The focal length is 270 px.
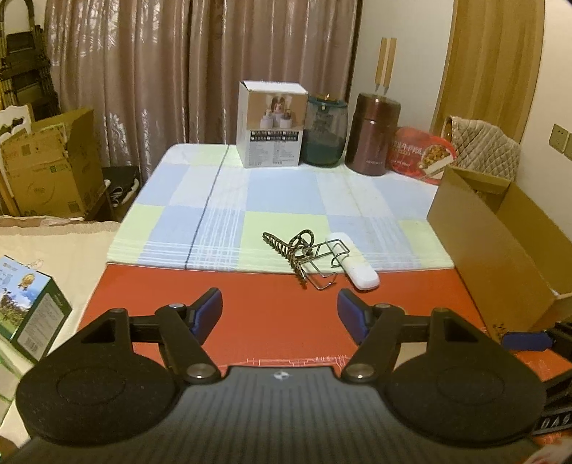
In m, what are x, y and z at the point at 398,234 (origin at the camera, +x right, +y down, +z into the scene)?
(0.207, 0.004, 0.471)

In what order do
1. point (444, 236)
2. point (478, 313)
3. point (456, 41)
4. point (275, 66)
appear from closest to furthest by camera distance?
point (478, 313), point (444, 236), point (456, 41), point (275, 66)

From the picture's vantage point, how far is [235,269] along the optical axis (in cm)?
36.8

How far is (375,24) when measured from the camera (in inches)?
36.94

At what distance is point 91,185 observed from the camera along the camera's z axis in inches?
36.60

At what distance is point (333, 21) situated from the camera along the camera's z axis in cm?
113.4

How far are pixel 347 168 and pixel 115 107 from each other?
1371mm

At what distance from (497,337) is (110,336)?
0.432 meters

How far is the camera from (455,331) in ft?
0.252

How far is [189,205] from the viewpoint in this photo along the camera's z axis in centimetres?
47.0

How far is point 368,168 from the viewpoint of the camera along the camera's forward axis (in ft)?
2.085

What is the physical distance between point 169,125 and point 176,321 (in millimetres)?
1564

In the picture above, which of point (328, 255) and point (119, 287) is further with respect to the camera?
point (328, 255)

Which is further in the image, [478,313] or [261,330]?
[478,313]

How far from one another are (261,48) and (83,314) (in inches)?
55.28

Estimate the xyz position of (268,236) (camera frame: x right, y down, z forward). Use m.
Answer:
(-0.026, 0.006, 0.411)

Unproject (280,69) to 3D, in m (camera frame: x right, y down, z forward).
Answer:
(-0.025, -0.859, 1.257)

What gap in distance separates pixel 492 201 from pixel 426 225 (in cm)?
19.3

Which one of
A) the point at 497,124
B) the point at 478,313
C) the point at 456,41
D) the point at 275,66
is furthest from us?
the point at 275,66

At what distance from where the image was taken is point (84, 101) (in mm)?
1133

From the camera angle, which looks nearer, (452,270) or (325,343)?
(325,343)

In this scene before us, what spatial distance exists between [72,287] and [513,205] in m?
1.141

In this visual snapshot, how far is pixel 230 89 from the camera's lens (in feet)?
4.225
